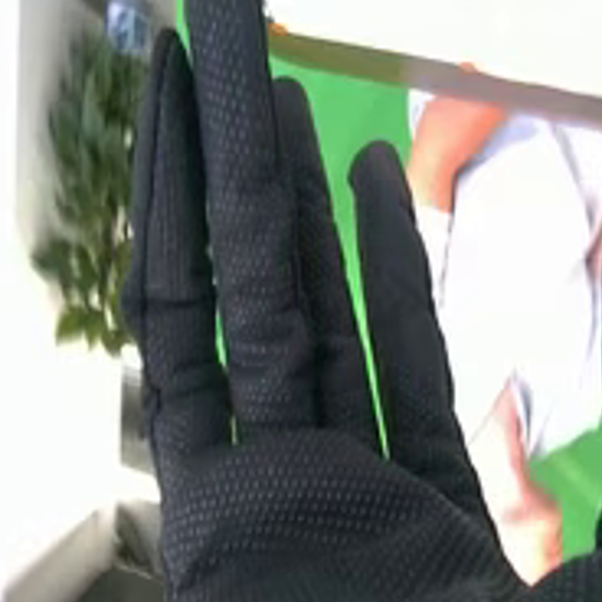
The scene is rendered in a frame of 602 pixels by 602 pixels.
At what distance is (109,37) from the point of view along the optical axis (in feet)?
5.429

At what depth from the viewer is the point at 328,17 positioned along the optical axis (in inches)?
8.93

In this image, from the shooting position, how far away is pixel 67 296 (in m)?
1.798

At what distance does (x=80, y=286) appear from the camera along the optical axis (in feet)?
5.973

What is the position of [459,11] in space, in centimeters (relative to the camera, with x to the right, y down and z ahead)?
(8.4, -8.6, 18.9)

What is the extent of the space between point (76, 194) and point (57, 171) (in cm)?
11.0

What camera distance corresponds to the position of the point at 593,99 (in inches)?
8.92

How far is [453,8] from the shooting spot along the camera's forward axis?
0.615 feet

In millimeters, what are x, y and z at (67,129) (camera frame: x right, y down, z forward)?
(-996, -413, 1637)

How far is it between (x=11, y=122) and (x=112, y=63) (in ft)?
1.330

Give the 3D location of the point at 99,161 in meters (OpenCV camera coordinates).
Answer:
(-0.912, -0.356, 1.736)

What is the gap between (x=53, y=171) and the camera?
1624 millimetres

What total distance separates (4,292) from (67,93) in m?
0.518

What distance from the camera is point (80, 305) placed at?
6.001 ft

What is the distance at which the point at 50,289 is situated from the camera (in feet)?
5.679
